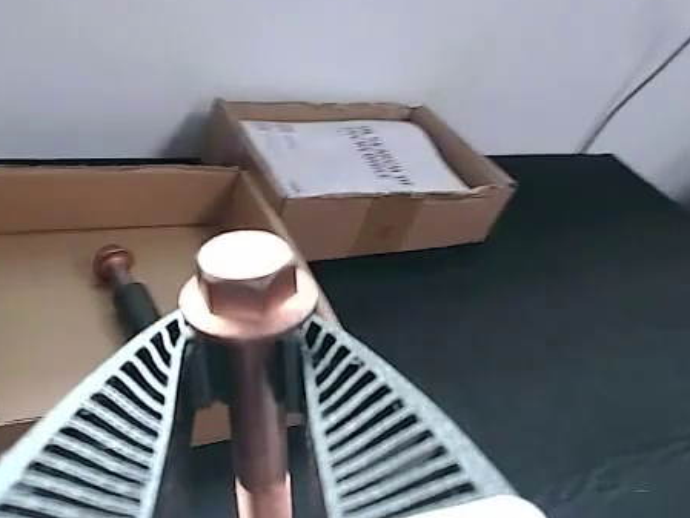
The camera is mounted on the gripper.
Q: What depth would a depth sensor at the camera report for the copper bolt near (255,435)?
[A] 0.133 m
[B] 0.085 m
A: A
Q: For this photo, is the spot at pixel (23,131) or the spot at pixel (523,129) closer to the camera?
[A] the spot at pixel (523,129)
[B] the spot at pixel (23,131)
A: B
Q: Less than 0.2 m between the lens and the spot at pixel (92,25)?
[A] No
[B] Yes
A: A
